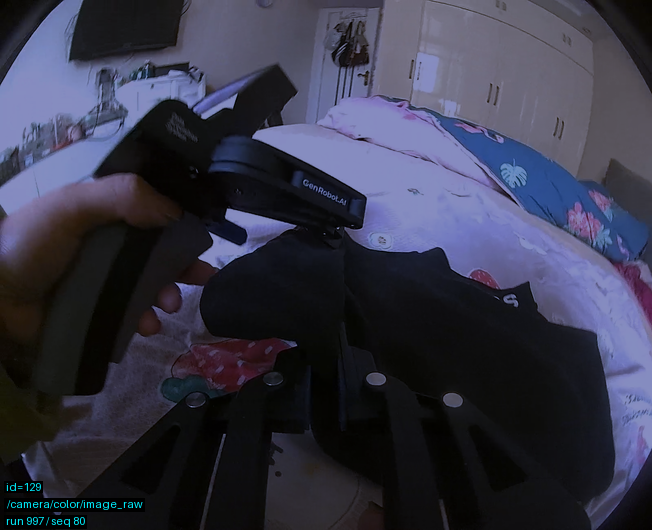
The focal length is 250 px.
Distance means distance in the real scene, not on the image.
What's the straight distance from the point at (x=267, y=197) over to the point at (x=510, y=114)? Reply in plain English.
The distance of the point at (x=267, y=197) from the point at (x=510, y=114) is about 275.5 cm.
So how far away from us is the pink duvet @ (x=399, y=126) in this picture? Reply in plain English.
Measured from the camera, the pink duvet @ (x=399, y=126) is 93.5 cm away.
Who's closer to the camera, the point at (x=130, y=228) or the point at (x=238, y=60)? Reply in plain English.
From the camera's viewpoint, the closer of the point at (x=130, y=228) and the point at (x=238, y=60) is the point at (x=130, y=228).
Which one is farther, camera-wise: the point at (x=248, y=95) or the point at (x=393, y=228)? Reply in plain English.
Checking the point at (x=248, y=95) against the point at (x=393, y=228), the farther from the camera turns out to be the point at (x=393, y=228).
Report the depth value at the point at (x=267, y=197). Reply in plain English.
The z-distance from the camera to the point at (x=267, y=197) is 11.9 cm.
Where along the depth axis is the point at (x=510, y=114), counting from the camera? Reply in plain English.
The point at (x=510, y=114) lies at roughly 156.5 cm from the camera.
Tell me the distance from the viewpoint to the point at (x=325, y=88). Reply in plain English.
The point at (x=325, y=88) has a depth from the camera of 267.8 cm.
